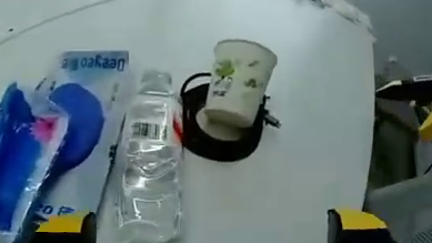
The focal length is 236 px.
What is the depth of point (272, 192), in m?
0.228
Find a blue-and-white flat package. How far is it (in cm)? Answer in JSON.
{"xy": [91, 124], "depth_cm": 21.3}
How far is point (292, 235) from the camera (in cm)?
19.8
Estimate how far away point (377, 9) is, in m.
1.479
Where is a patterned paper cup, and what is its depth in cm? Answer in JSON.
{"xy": [239, 80], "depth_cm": 23.2}
